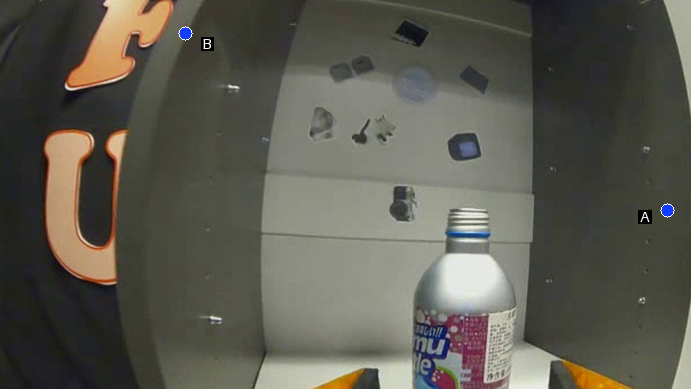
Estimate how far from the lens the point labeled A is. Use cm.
21.4cm

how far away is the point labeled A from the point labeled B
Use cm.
35.6cm

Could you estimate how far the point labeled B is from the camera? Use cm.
13.6cm

